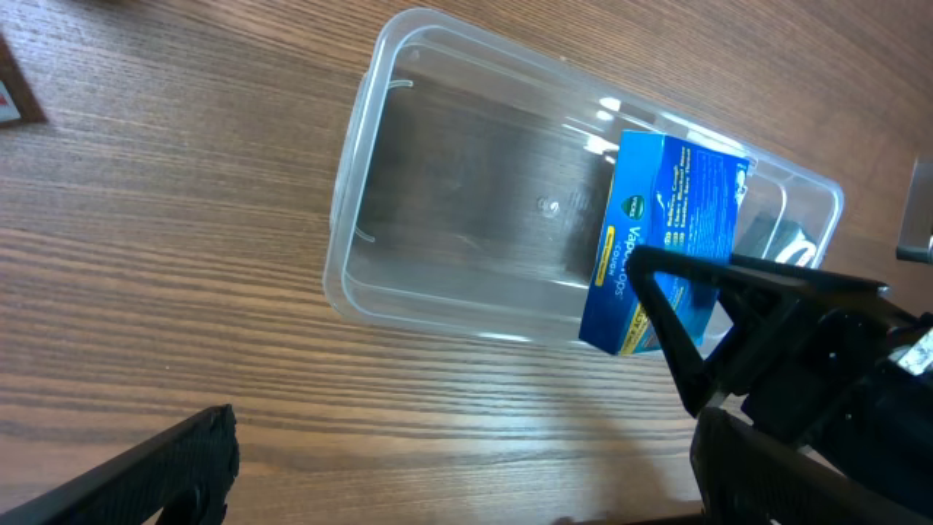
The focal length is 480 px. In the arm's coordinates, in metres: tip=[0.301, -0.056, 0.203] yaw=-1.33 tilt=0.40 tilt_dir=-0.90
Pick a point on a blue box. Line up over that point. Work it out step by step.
Blue box: at (678, 181)
Spot straight below the gripper: (339, 220)
Offset right in the picture ~ 0.148 m
Offset up in the picture ~ 0.034 m
Picture right, in the arm's axes = (cos(yaw), sin(yaw)) = (cos(-1.33), sin(-1.33)) = (0.238, -0.971)
Picture up, in the arm's axes = (-sin(yaw), cos(yaw)) = (0.971, 0.238)
Move = offset right * picture right + offset up * picture up = 0.148 * (0.238, -0.971) + 0.034 * (0.971, 0.238) = (0.068, -0.136) m
Target = tip + move = (0.301, -0.056) + (0.068, -0.136) = (0.369, -0.192) m
Distance to move = sqrt(0.068**2 + (-0.136)**2) = 0.152 m
Lined up to begin with (within 0.02 m)? 0.152 >= 0.02, so no
